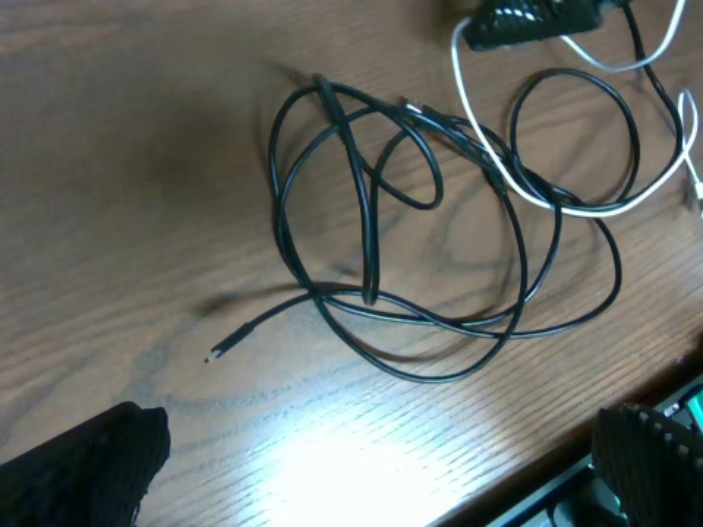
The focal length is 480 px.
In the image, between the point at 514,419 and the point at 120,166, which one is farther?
the point at 514,419

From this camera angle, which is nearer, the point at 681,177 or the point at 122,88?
the point at 122,88

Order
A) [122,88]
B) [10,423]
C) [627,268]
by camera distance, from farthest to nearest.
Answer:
1. [627,268]
2. [122,88]
3. [10,423]

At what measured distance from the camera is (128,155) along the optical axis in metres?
0.305

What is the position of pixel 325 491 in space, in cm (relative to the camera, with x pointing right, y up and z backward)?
(-1.6, -14.3, -30.0)

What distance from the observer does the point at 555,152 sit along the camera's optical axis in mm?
356

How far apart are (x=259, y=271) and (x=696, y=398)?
1.051 ft

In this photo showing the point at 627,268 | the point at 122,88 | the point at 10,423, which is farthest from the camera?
the point at 627,268

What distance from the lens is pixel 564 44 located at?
36.8 centimetres

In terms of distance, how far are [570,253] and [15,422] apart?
373 millimetres

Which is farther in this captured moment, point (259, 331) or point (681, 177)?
point (681, 177)

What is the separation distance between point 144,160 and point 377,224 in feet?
0.503

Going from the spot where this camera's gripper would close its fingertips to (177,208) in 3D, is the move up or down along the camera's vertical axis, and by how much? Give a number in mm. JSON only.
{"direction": "up", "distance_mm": 68}

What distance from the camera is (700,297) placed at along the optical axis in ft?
1.188

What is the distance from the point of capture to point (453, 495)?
31.2 centimetres

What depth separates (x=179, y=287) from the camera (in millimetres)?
301

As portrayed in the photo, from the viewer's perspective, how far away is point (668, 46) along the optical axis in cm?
38.6

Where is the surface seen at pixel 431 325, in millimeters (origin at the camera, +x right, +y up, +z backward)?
(55, -43, -324)

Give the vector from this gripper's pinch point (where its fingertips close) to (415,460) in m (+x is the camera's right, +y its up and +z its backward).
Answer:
(0.037, -0.096, -0.216)

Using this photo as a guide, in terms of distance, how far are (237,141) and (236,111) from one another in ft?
0.066

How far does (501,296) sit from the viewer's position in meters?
0.334

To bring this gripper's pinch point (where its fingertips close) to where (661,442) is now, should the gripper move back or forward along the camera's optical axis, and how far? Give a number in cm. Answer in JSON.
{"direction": "back", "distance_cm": 2.1}

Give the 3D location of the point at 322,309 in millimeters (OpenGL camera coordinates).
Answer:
(-18, -30, -310)

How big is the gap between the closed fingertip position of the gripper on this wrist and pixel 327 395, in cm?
21.9

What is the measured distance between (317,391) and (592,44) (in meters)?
0.346

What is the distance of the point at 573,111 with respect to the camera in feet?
1.188

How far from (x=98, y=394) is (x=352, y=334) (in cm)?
15.3
